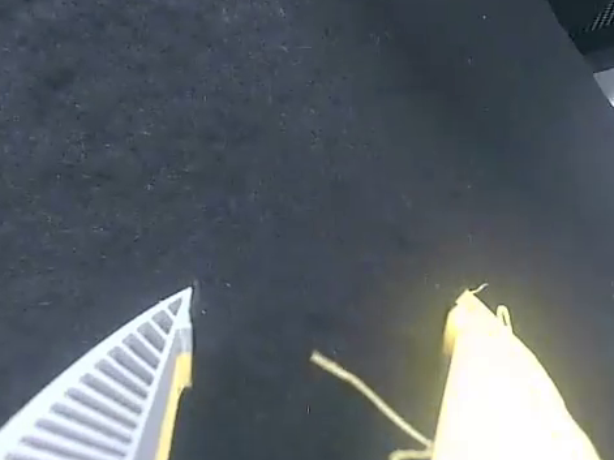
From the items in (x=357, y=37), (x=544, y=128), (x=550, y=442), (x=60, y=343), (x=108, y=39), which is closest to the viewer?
(x=550, y=442)

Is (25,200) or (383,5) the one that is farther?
(383,5)

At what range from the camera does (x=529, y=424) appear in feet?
0.312

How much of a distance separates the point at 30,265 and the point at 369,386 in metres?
0.122

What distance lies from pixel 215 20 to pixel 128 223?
9.2 centimetres

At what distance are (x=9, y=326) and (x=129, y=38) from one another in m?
0.106

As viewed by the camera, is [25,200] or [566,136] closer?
[25,200]

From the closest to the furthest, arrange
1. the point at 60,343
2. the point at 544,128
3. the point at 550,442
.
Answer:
the point at 550,442 < the point at 60,343 < the point at 544,128

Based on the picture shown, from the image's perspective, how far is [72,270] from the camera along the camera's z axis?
17.1 cm

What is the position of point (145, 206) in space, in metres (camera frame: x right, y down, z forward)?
(-0.052, -0.008, 0.188)

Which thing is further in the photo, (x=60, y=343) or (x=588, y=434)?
(x=588, y=434)

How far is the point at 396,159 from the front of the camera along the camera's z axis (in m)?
0.256

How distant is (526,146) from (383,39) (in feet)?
0.306

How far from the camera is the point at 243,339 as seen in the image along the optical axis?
19.3 cm

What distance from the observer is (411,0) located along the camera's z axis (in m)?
0.295

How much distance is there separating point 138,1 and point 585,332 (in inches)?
9.61

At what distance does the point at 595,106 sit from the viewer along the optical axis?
35.8 cm

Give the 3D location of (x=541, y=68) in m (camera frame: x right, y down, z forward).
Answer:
(0.129, -0.090, 0.339)

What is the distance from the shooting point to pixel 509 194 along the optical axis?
0.947ft

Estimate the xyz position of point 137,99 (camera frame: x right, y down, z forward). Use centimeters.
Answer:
(-5.8, -4.4, 19.8)

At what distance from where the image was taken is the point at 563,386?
0.269 metres

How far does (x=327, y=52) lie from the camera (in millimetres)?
254

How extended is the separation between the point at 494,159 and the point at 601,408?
122 mm
